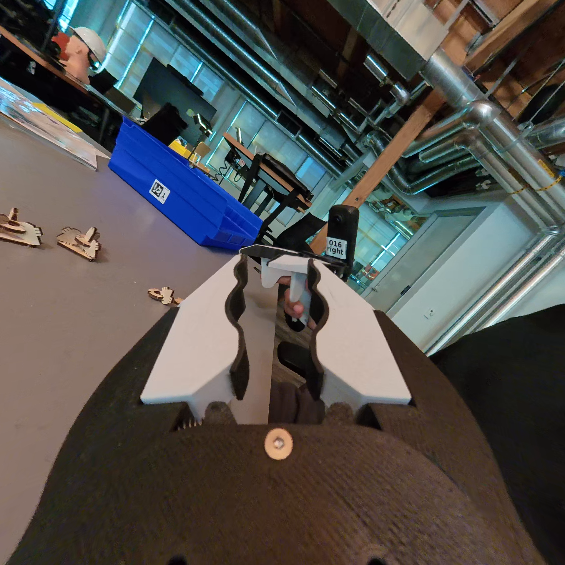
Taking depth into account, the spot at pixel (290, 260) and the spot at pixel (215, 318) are 19.1 cm apart.
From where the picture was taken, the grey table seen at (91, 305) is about 17.5 cm away.
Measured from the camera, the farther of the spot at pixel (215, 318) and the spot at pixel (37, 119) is the spot at pixel (37, 119).
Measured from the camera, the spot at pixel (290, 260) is 27.2 cm away.
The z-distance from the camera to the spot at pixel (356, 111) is 405.3 cm.
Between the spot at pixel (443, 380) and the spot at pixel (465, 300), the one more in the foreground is the spot at pixel (443, 380).
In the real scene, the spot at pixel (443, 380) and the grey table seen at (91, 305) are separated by 21.5 cm, point to point.
